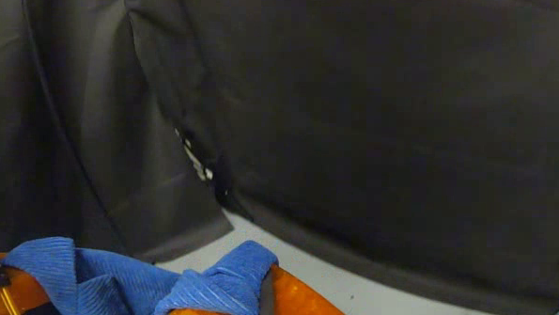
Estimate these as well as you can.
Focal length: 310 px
3D dist the spot at (284,161) to the spot at (465,171) (centimeters):
46.7
depth of the spot at (465,171) (centimeters):
56.5
farther one between the spot at (258,84) and the spot at (339,240):
spot at (339,240)
est. distance the spot at (453,259) to the spot at (190,197) (centimeters):
82.0
the spot at (294,227) distance to camera (centimeters):
93.8
range to the spot at (190,197) (centimeters):
91.2
viewer distance to the spot at (453,259) (centimeters):
69.6
direct distance the spot at (258,84)–the spot at (294,227) (centimeters):
51.5
